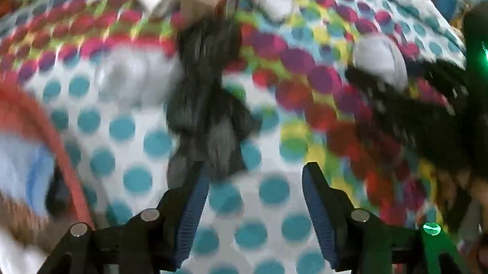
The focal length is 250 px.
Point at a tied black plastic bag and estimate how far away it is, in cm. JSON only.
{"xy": [212, 121], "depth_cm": 17.4}
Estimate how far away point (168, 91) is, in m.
0.18
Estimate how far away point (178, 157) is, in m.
0.16
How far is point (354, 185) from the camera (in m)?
0.19
